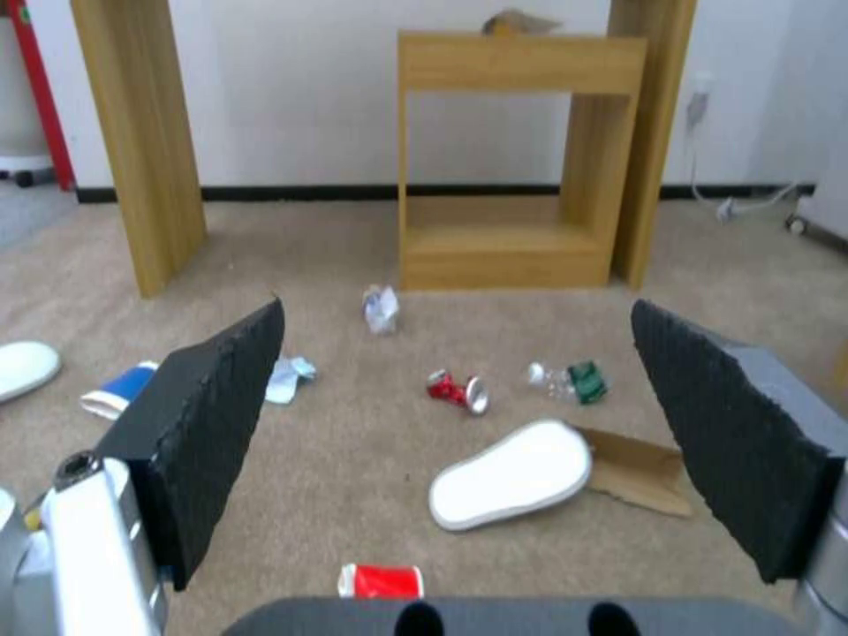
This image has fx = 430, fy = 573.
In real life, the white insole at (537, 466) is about 0.252 meters long.
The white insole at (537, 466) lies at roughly 0.643 meters from the camera.
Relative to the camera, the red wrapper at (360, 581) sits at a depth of 0.500 meters.
